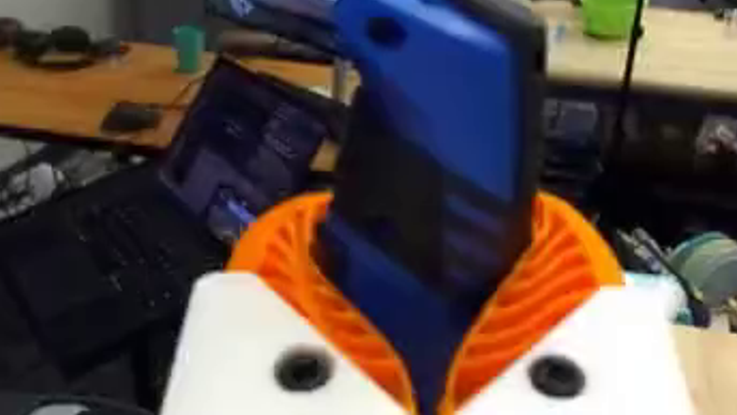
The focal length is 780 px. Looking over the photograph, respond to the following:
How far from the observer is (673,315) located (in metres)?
0.972

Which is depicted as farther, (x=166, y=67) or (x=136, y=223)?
(x=166, y=67)

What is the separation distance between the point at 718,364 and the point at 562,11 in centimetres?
199.0

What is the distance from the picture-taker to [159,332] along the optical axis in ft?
2.987

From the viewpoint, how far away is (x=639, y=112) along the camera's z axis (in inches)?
100.73

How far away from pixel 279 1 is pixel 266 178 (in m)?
0.765

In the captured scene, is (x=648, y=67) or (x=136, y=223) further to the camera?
(x=648, y=67)

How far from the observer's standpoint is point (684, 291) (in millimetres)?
1021

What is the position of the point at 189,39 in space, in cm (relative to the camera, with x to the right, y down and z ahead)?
(-42.4, -40.2, 186.2)

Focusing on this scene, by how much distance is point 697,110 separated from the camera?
203.0 centimetres

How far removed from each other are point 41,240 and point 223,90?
303 mm

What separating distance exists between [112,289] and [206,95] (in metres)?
0.311

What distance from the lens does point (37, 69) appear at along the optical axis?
187.6 centimetres

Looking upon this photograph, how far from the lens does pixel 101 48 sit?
1.958 m

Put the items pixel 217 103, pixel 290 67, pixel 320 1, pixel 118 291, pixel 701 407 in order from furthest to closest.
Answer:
pixel 290 67, pixel 320 1, pixel 217 103, pixel 118 291, pixel 701 407

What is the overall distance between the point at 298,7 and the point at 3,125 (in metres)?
0.633

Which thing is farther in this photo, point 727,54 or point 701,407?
point 727,54

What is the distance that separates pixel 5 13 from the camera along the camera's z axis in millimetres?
2736

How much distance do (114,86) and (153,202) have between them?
0.808m

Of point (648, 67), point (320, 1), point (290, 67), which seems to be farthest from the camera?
point (648, 67)

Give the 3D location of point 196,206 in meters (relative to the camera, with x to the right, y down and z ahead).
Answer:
(-0.225, -0.003, 1.041)

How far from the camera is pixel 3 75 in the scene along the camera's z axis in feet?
5.983

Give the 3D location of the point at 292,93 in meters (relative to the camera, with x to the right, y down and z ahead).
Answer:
(-0.097, -0.148, 1.004)
